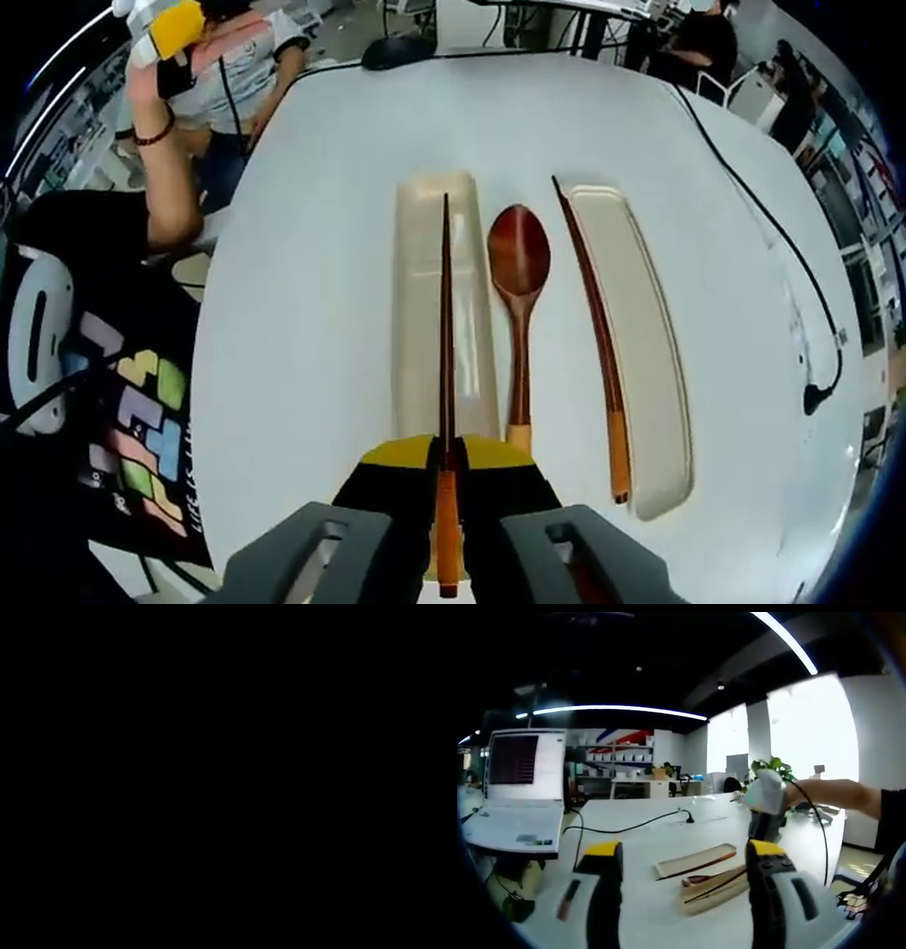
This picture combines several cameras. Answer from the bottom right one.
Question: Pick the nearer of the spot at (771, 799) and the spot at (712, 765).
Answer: spot at (771, 799)

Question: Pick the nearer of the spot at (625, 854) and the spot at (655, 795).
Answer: spot at (625, 854)

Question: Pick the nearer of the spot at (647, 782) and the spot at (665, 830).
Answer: spot at (665, 830)

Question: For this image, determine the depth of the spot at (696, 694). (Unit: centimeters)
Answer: 314

